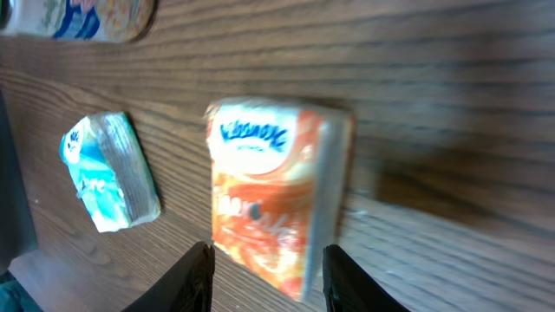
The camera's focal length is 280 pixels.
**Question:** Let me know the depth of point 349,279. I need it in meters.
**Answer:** 0.070

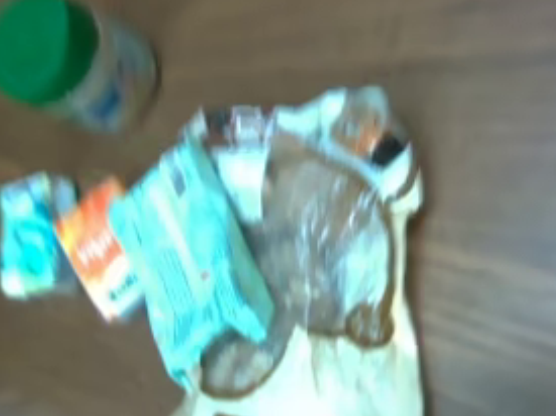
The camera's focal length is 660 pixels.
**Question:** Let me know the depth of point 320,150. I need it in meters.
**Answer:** 0.333

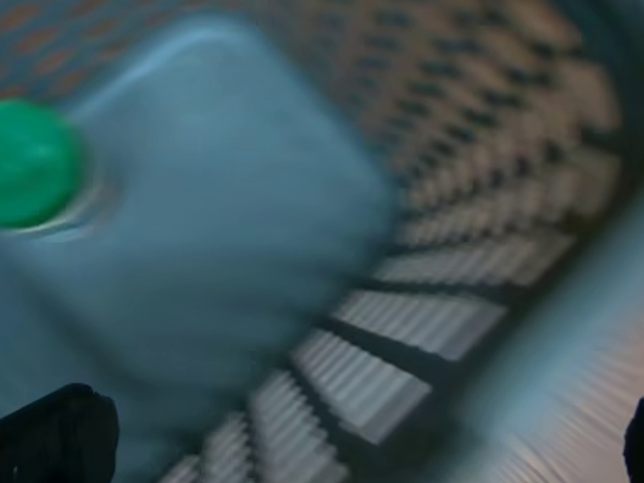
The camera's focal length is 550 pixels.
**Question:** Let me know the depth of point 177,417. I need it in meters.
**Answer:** 0.369

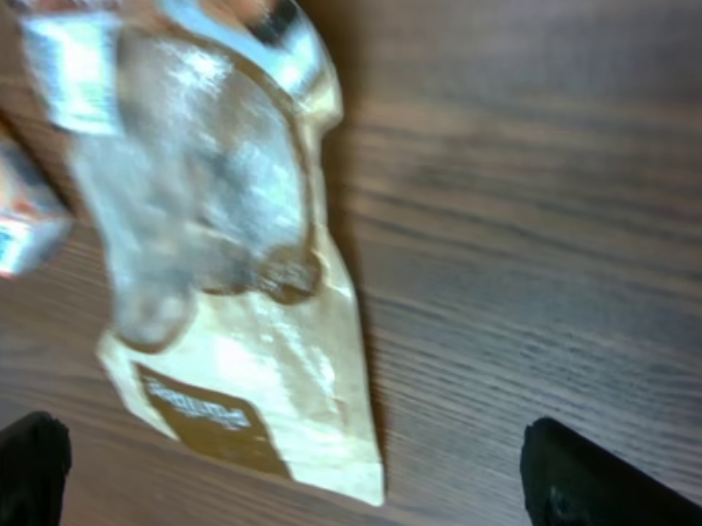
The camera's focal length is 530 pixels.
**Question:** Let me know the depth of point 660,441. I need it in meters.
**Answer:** 0.169

